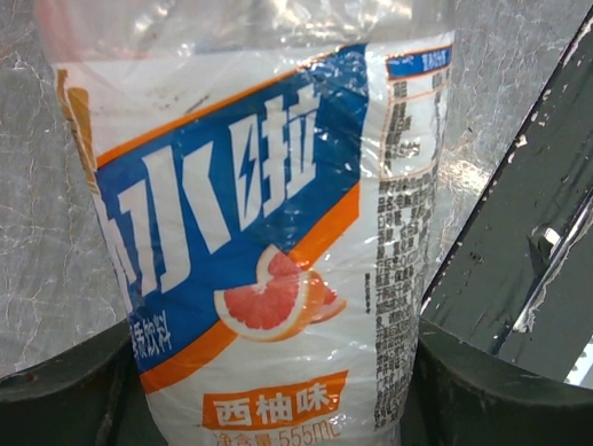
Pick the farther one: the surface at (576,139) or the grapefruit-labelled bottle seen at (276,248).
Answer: The surface at (576,139)
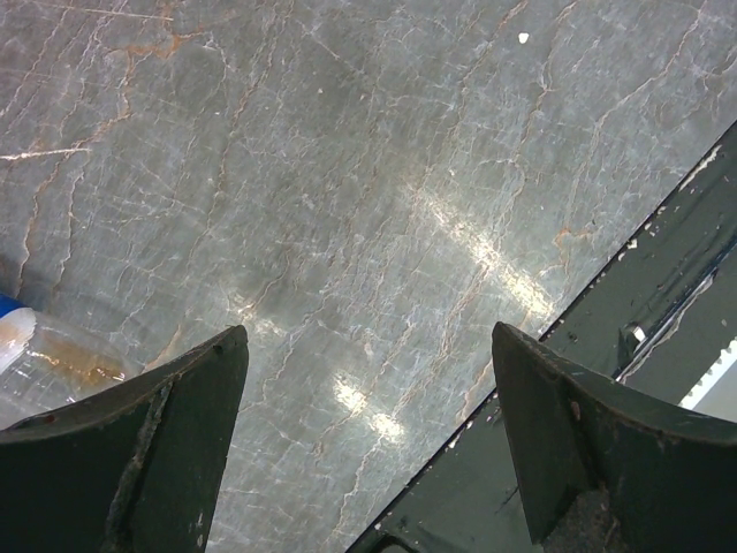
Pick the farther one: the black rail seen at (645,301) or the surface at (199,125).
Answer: The black rail seen at (645,301)
